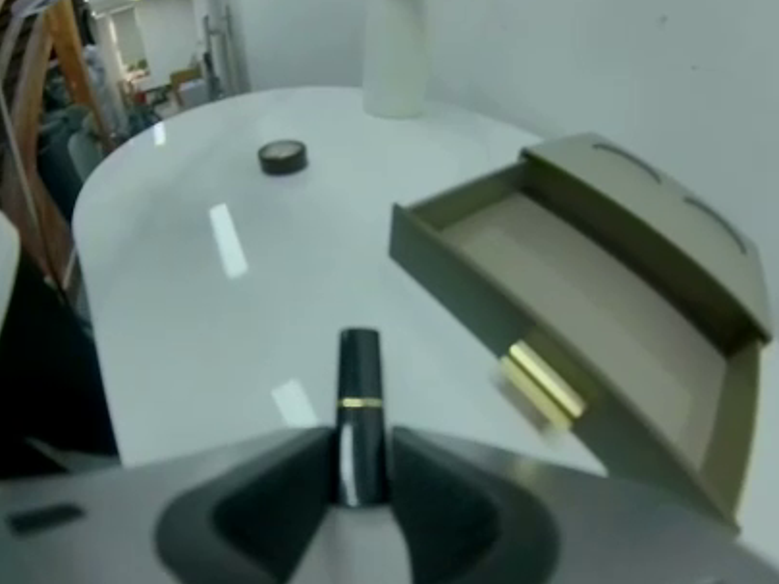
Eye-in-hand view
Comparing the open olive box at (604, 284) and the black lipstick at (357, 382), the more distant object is the open olive box.
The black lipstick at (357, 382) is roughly 1.9 centimetres across.
